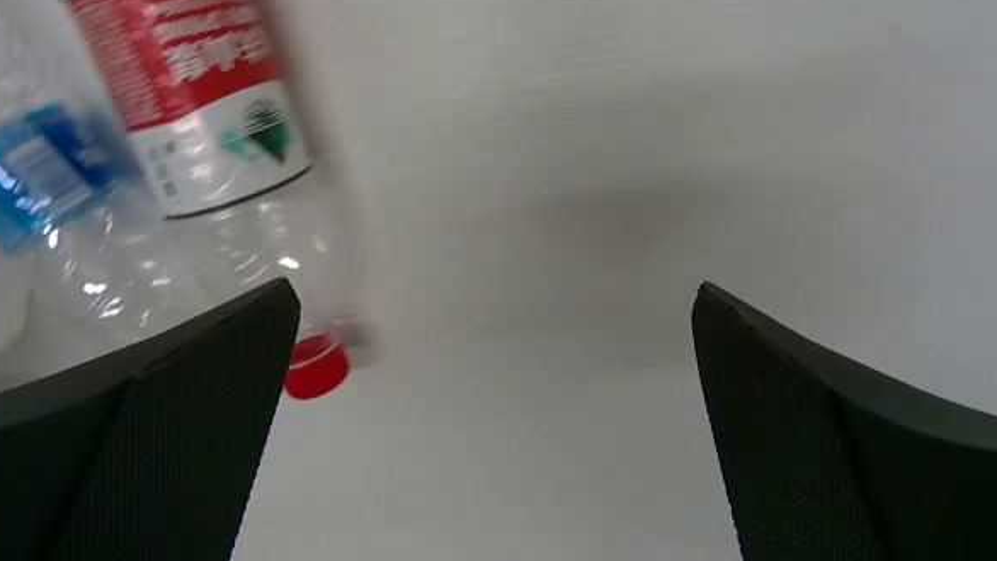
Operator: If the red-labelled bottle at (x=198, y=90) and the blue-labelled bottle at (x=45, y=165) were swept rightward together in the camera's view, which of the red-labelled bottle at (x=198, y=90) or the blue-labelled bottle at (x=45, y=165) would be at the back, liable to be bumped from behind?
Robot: the blue-labelled bottle
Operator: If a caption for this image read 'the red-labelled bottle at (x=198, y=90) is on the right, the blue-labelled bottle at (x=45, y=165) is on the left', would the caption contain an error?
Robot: no
